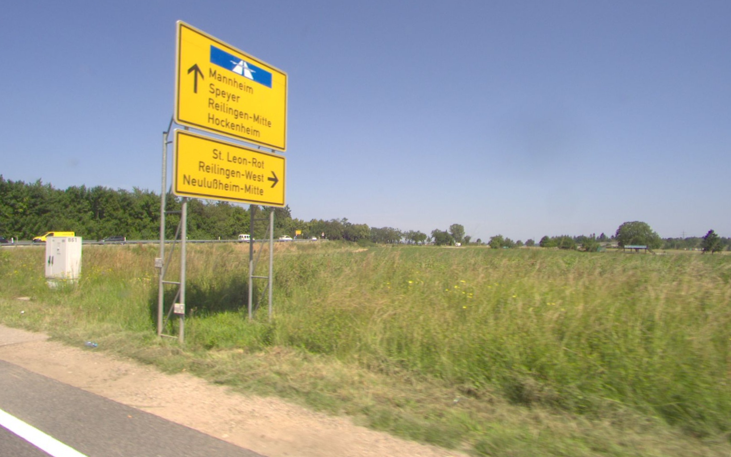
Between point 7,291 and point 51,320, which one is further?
point 7,291

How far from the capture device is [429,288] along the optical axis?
785cm

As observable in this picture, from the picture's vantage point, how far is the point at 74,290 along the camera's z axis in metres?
10.2

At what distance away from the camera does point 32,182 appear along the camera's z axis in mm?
69099

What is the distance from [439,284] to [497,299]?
94 centimetres

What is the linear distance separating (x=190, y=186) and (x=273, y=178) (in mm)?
1762

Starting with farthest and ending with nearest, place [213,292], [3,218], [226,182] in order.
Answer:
[3,218]
[213,292]
[226,182]

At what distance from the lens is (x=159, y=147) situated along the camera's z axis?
6.07m

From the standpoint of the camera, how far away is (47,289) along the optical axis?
34.5 feet

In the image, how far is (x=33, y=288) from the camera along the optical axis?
11.3 metres

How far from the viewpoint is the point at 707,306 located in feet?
18.9

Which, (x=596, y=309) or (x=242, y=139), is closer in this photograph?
(x=596, y=309)

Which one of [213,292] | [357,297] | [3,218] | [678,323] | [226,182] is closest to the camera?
[678,323]

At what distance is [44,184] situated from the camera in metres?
69.4

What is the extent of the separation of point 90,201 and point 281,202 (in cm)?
8449

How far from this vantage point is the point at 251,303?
7.86 meters

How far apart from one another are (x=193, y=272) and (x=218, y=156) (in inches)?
126

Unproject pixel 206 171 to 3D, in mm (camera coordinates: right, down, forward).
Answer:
(-2357, -808, 6363)

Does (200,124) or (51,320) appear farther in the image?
(51,320)

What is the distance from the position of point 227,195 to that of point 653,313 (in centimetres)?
592

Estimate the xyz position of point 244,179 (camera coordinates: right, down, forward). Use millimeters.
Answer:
(-1961, -761, 7010)

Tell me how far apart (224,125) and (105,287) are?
621 cm

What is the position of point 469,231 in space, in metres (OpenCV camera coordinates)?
(1.86, 0.06, 7.99)
